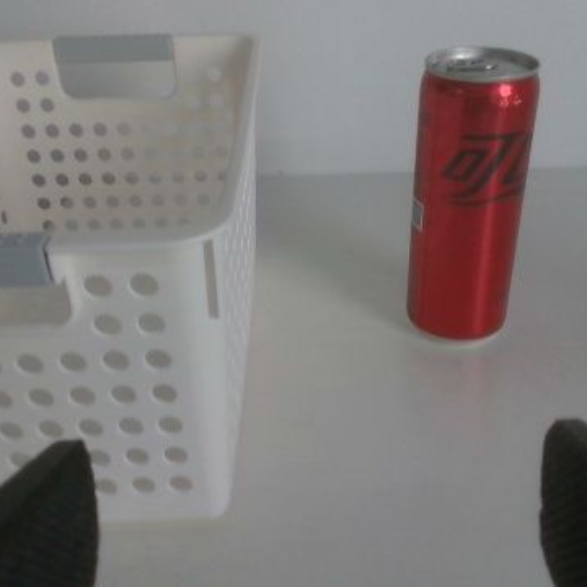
How far should you strafe to line up with the red soda can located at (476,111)? Use a full sentence. -> To line the gripper up with the red soda can, it needs to move 7.4 cm to the right.
How far should I advance the hand so its fingertips are level with the red soda can? Use a full sentence. -> The forward distance from the fingertips along the gripper's axis to the red soda can is 23.3 cm.
